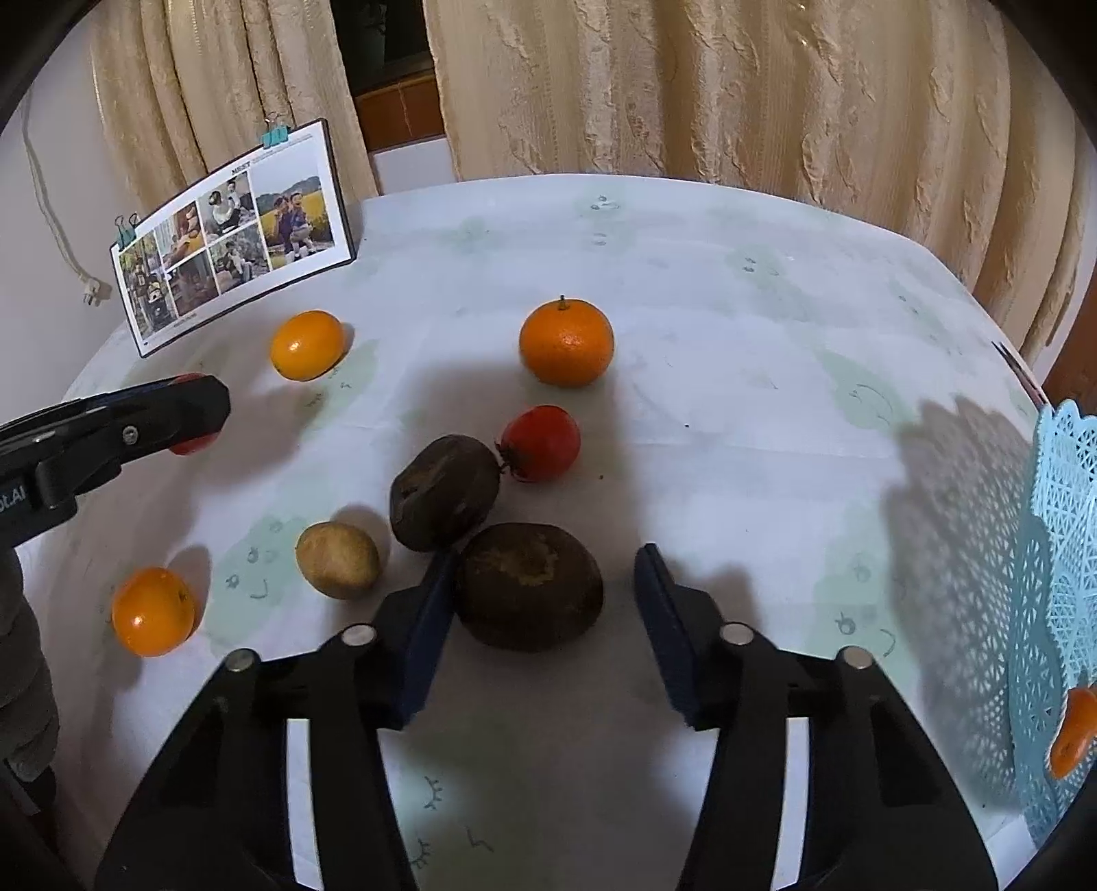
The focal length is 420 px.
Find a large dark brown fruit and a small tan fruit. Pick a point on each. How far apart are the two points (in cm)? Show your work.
Large dark brown fruit: at (527, 582), depth ≈ 10.4 cm
Small tan fruit: at (336, 555), depth ≈ 11.5 cm
Difference in the image plane ≈ 5.9 cm
Depth difference = 11.5 − 10.4 = 1.1 cm
Total distance = √(difference in the image plane² + depth difference²) = √(5.9² + 1.1²) = 6.0 cm
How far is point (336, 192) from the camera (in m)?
0.280
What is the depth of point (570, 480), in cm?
14.8
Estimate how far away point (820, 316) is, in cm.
19.9
